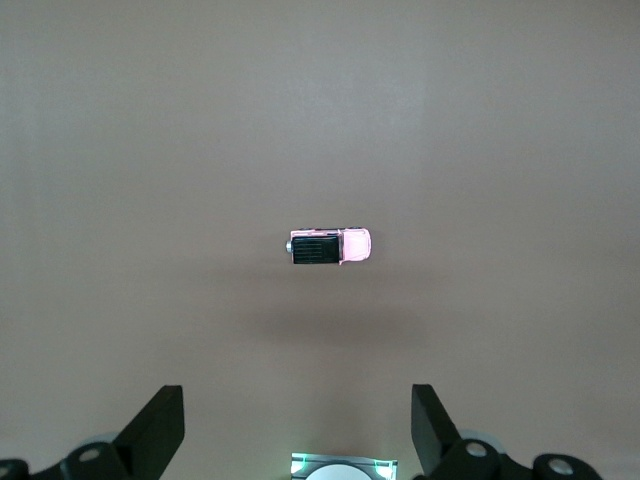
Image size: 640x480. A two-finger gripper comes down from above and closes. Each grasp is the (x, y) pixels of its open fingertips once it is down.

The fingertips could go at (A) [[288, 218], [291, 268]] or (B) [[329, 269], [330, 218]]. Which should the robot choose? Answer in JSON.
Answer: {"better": "B", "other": "off_balance"}

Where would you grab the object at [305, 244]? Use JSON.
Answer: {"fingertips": [[318, 268], [329, 218]]}

